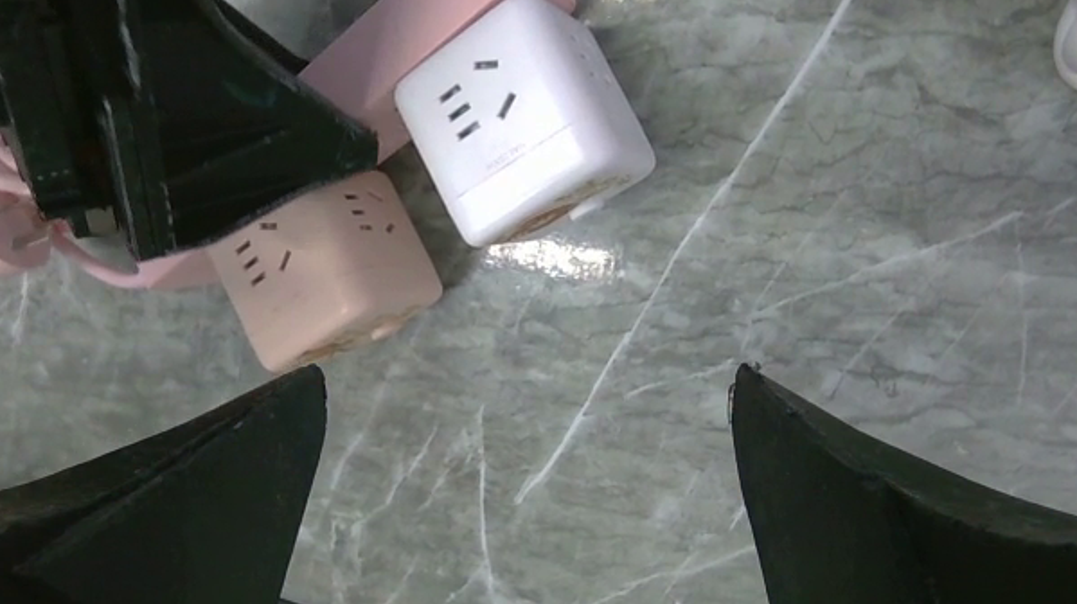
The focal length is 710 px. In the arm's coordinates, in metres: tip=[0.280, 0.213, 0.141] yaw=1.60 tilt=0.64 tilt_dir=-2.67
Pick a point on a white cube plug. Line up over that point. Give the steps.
White cube plug: pixel (522, 114)
Going straight down, the gripper lands at: (644, 248)
Gap right in the image ≈ -0.024 m
Gap up in the image ≈ 0.052 m
Image right, in the arm's axes = (cos(yaw), sin(yaw)) = (cos(1.60), sin(1.60)) = (-0.029, 1.000)
Image up, in the arm's axes = (-sin(yaw), cos(yaw)) = (-1.000, -0.029)
Move = gap right × image right + gap up × image up = -0.024 × (-0.029, 1.000) + 0.052 × (-1.000, -0.029) = (-0.051, -0.026) m
Goal = tip + move = (0.280, 0.213) + (-0.051, -0.026) = (0.229, 0.187) m
Distance to move = √((-0.051)² + (-0.026)²) = 0.057 m
Already lined up (within 0.02 m)? 0.057 ≥ 0.02, so no
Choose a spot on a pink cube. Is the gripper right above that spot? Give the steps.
Pink cube: pixel (320, 293)
Going straight down, the gripper lands at: (644, 248)
Gap right in the image ≈ -0.097 m
Gap up in the image ≈ -0.007 m
Image right, in the arm's axes = (cos(yaw), sin(yaw)) = (cos(1.60), sin(1.60)) = (-0.029, 1.000)
Image up, in the arm's axes = (-sin(yaw), cos(yaw)) = (-1.000, -0.029)
Move = gap right × image right + gap up × image up = -0.097 × (-0.029, 1.000) + (-0.007) × (-1.000, -0.029) = (0.010, -0.097) m
Goal = tip + move = (0.280, 0.213) + (0.010, -0.097) = (0.290, 0.116) m
Distance to move = √(0.010² + (-0.097)²) = 0.098 m
Lined up (within 0.02 m)? 0.098 ≥ 0.02, so no
